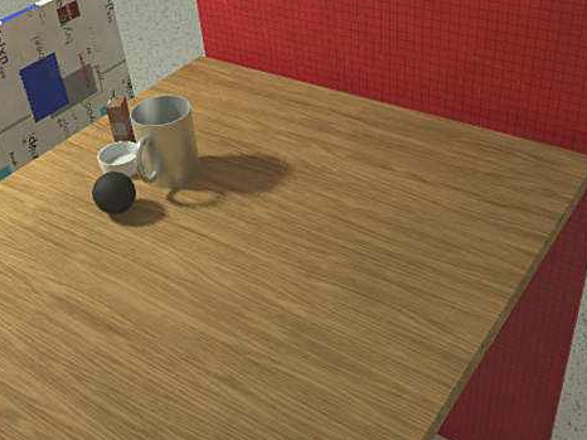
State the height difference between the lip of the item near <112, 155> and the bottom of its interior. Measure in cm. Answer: 2.3
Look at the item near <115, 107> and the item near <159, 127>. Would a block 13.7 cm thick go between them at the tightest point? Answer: no
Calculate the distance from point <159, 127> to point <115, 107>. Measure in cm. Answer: 18.9
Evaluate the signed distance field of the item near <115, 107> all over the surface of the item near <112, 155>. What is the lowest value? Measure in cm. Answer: 4.1
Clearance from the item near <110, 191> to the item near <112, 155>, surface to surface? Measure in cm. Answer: 5.2
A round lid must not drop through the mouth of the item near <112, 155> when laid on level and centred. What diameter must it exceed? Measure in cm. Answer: 6.8
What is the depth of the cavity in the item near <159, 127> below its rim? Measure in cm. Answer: 11.6
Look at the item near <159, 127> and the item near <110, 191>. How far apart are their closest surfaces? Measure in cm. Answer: 1.3
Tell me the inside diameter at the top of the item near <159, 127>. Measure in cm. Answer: 9.3
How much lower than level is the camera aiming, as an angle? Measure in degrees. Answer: 39
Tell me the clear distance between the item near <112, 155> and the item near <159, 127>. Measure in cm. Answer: 1.3
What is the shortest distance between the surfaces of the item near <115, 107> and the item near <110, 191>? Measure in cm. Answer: 16.3
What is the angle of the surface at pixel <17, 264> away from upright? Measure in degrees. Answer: 90
